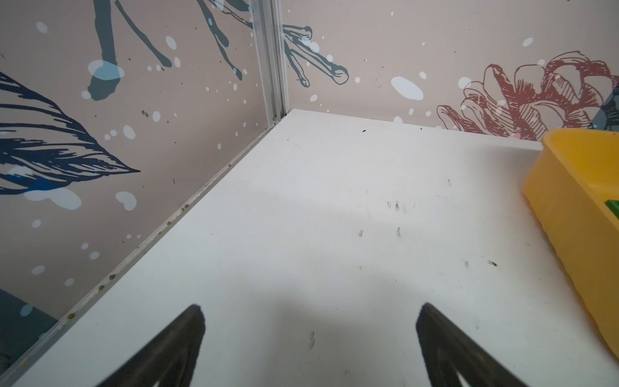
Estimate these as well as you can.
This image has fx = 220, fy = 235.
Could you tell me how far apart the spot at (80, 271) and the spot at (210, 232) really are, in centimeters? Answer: It's about 14.4 centimeters.
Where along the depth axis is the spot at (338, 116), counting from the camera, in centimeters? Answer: 44.0 centimeters or so.
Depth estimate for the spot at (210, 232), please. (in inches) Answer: It's 9.5 inches away.
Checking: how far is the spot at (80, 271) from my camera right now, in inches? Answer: I'd say 9.3 inches.
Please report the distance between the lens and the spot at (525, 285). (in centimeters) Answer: Around 18.5 centimeters.
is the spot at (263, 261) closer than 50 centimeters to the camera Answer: yep
